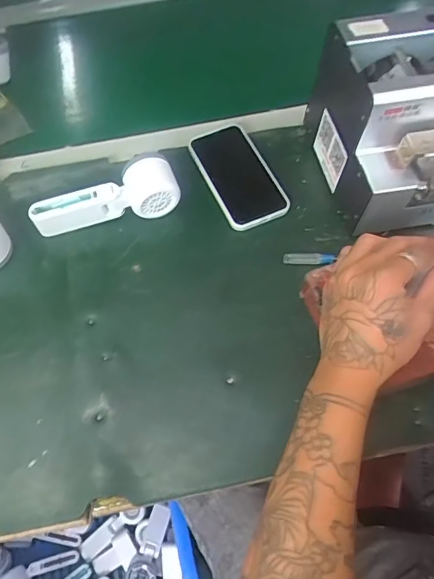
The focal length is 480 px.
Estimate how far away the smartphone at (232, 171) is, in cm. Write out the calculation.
Edge pixels: (213, 131), (265, 223)
Real size parallel to the image plane ~ 12.8 cm
Apparent size = sqrt((265 - 213)**2 + (223 - 131)**2) = 106 px
Depth = focal length * real size / apparent size = 480 * 12.8 / 106 = 58.0 cm
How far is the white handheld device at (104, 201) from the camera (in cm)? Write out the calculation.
Edge pixels: (41, 235), (174, 175)
Real size parallel to the image plane ~ 17.0 cm
Apparent size = sqrt((174 - 41)**2 + (235 - 175)**2) = 146 px
Depth = focal length * real size / apparent size = 480 * 17.0 / 146 = 55.9 cm
